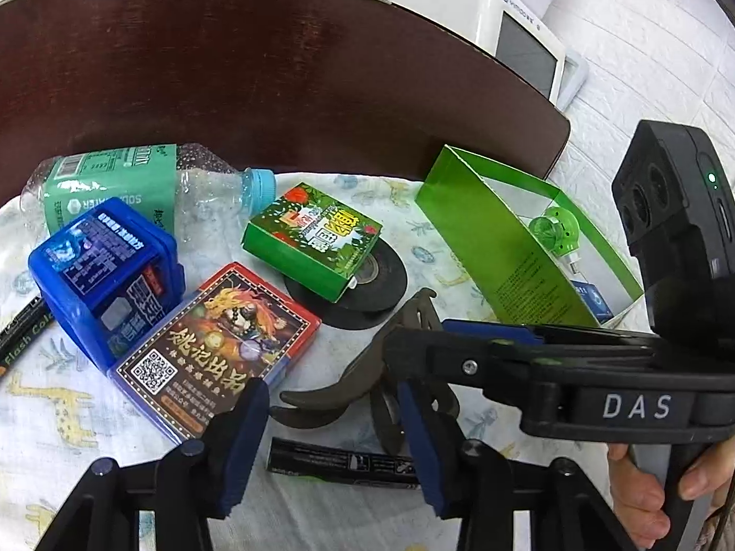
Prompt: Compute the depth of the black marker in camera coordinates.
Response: 11.7 cm

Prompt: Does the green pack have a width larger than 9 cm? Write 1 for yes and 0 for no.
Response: 0

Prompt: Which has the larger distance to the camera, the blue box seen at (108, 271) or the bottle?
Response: The bottle

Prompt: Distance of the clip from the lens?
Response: 11.7 cm

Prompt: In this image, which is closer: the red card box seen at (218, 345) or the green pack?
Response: The red card box

